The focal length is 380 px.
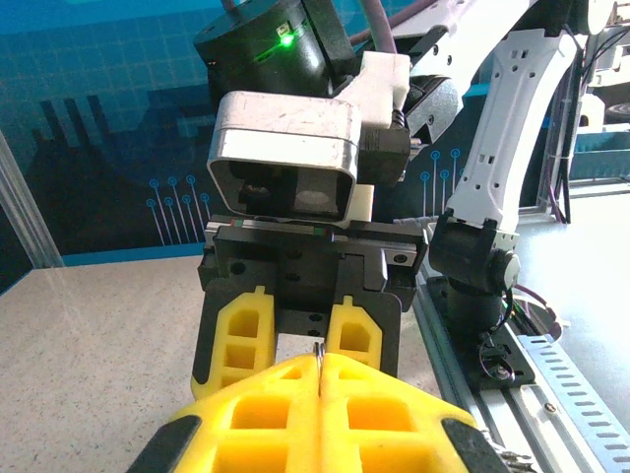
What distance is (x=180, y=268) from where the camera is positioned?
0.692 meters

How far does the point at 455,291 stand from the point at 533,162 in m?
0.406

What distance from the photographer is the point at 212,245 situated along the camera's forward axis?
0.567 feet

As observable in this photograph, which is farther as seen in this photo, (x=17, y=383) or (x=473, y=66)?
(x=17, y=383)

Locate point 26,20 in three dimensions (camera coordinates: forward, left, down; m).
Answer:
(0.610, 0.463, -0.346)

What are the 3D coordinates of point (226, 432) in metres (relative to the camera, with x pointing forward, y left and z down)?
(0.060, 0.014, 0.031)

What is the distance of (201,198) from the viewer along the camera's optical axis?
748 millimetres

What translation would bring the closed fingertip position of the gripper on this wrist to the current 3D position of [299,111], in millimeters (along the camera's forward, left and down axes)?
(15, 6, -69)

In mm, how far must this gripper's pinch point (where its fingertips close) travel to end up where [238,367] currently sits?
54

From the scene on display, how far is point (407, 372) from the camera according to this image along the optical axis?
1.402 feet

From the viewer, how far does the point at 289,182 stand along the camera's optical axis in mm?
124

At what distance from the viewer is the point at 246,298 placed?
0.143 meters

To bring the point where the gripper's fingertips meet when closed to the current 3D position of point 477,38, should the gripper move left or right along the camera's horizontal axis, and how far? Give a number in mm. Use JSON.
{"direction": "right", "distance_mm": 117}

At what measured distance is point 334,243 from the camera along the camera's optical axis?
15.5cm

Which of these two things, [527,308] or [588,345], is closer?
[588,345]

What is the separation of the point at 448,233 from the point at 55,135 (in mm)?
704

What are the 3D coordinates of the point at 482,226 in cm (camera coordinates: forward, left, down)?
(39.1, -17.2, -1.0)

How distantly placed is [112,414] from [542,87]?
558mm

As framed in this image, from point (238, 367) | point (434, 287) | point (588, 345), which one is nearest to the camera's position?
point (238, 367)

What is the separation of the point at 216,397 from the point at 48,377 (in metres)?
0.542

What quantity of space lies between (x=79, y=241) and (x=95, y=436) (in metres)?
0.521

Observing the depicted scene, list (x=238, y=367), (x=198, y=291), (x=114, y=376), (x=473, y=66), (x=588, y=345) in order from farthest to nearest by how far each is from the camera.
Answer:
(x=198, y=291)
(x=114, y=376)
(x=588, y=345)
(x=473, y=66)
(x=238, y=367)

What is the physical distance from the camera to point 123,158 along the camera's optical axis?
2.343 feet

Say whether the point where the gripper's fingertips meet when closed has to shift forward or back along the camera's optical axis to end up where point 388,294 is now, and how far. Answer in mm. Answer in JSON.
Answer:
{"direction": "forward", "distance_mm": 52}

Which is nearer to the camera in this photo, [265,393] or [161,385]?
[265,393]

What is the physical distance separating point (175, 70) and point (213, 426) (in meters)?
0.694

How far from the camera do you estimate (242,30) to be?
0.158 m
